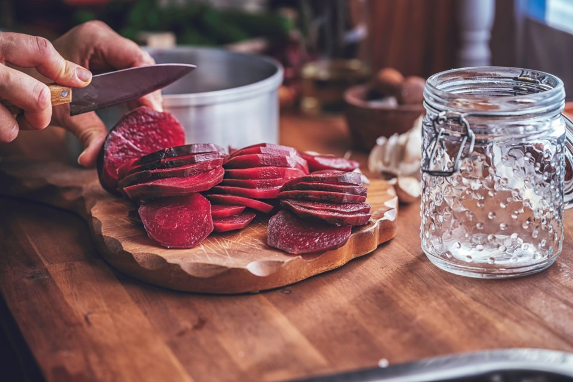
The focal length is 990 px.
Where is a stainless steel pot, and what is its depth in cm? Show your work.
Location: (216, 98)
Opposite edges: (70, 136), (276, 91)
Apparent span = √((276 − 70)² + (136 − 91)²) = 211 px
Actual span ≈ 23.2 cm
Distance from the camera = focal length × actual span / apparent span = 990 × 23.2 / 211 = 108.9 cm
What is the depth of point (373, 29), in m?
1.51
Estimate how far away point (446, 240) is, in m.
0.89
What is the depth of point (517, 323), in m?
0.82
